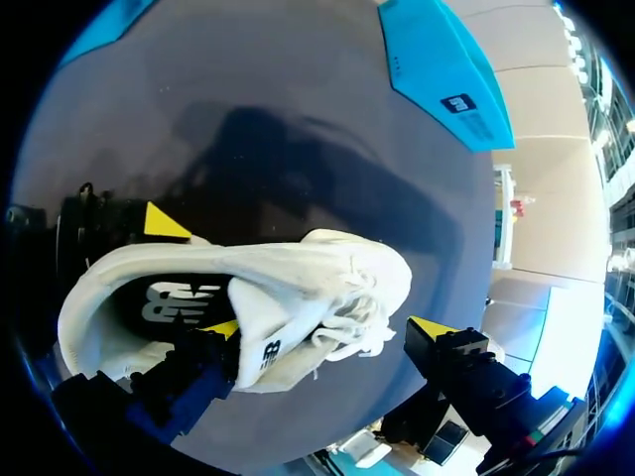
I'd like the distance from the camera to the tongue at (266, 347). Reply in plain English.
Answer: Around 7.6 centimetres.
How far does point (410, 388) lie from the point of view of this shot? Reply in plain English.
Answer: Maybe 38.2 centimetres.
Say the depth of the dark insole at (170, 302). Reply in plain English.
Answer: Estimated at 10.5 centimetres.
